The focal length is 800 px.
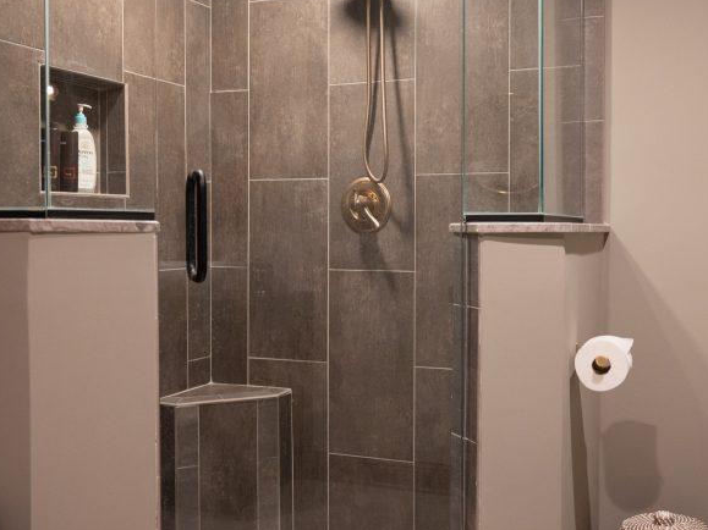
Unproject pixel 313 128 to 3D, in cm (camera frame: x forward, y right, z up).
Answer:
(213, -11, 36)

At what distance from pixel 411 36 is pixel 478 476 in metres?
1.10

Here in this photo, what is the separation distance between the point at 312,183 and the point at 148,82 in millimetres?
499

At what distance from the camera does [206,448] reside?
7.77 feet

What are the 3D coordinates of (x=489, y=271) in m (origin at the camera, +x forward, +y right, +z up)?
(1.87, 0.32, -0.02)

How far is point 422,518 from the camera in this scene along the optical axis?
2.07 m

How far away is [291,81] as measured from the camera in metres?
2.15

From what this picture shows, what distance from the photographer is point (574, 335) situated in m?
2.06

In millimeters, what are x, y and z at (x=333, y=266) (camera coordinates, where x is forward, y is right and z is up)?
(2138, -54, -4)

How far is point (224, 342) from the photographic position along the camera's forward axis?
230 centimetres

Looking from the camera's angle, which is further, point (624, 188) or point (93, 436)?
point (624, 188)

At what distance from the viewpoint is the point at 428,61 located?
198cm

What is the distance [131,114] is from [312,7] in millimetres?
618

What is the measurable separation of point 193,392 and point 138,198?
822 mm

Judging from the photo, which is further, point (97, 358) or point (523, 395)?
point (523, 395)

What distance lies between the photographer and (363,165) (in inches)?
81.5

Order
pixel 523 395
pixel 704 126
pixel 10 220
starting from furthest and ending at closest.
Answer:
pixel 704 126 > pixel 523 395 > pixel 10 220

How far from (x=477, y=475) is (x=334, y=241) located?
0.70 metres

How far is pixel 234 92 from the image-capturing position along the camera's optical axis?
2.20 metres

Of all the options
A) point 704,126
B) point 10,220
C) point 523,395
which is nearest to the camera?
point 10,220

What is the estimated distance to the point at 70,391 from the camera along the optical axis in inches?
59.9

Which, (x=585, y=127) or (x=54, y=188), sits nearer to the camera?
(x=54, y=188)

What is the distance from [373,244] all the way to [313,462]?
627mm
